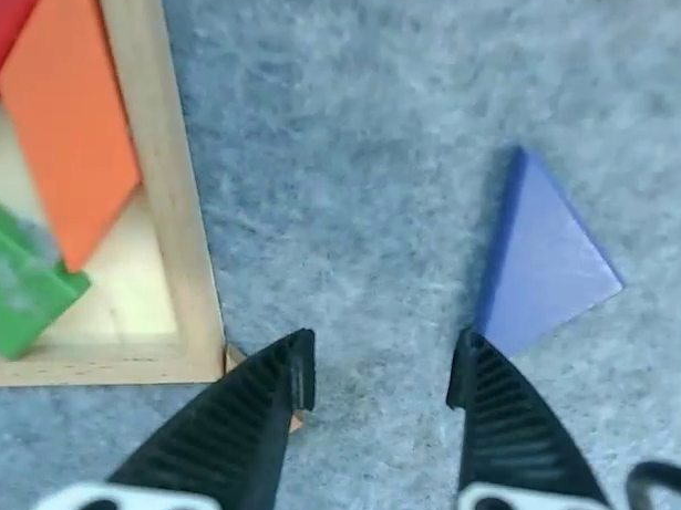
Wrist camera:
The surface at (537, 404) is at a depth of 94 mm.
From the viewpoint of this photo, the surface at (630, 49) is 111 mm away.
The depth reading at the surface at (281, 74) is 116 mm.
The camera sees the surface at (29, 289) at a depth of 133 mm.
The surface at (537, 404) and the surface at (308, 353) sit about 51 mm from each other.
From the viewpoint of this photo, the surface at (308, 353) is 118 mm away.
